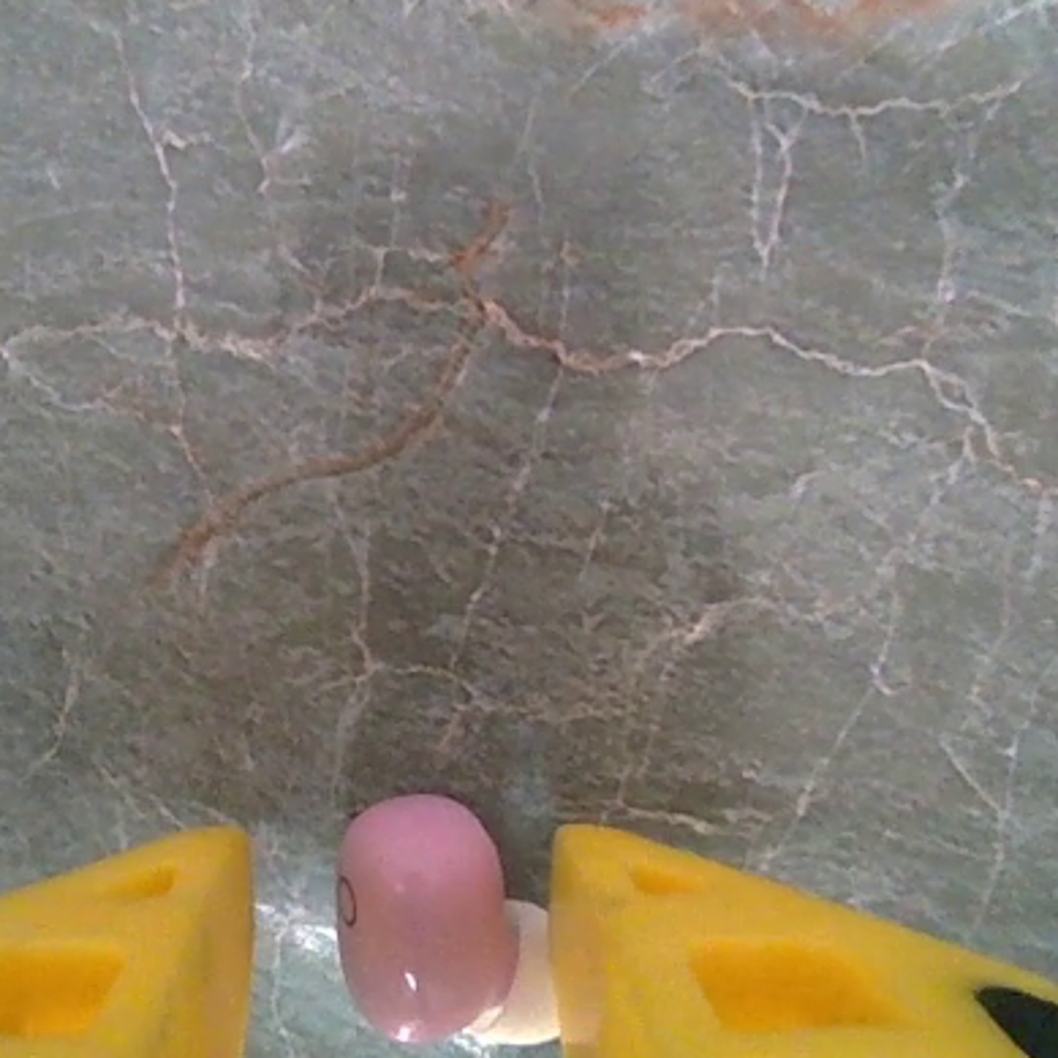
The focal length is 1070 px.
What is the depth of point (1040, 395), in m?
0.090
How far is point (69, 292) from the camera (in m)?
0.093
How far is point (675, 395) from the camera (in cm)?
9.2
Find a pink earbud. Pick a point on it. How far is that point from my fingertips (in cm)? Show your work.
Where the fingertips would meet: pixel (404, 875), depth ~ 9.3 cm
Pink earbud: pixel (417, 915), depth ~ 9.0 cm
Forward = object depth - fingertip depth = 9.0 - 9.3 = -0.3 cm
Right of the fingertips ~ 0.1 cm
Down from the fingertips ~ 0.2 cm
Total distance = sqrt(forward**2 + right**2 + down**2) = sqrt((-0.3)**2 + 0.1**2 + 0.2**2) = 0.4 cm
